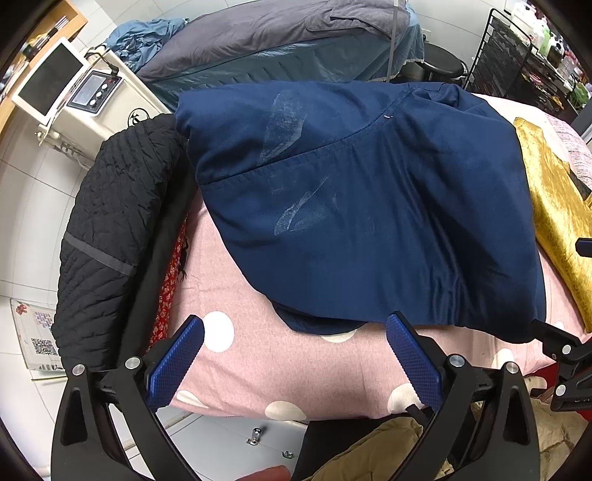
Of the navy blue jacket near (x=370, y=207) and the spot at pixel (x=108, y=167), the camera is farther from the spot at pixel (x=108, y=167).
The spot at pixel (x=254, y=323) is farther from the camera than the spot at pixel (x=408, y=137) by 0.19 meters.
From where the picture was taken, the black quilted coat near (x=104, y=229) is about 0.26 meters away.
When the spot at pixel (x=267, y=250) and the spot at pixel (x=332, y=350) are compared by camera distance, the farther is the spot at pixel (x=332, y=350).
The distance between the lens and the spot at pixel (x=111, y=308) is 0.25 meters.
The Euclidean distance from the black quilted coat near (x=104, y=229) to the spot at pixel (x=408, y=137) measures 0.42 meters.
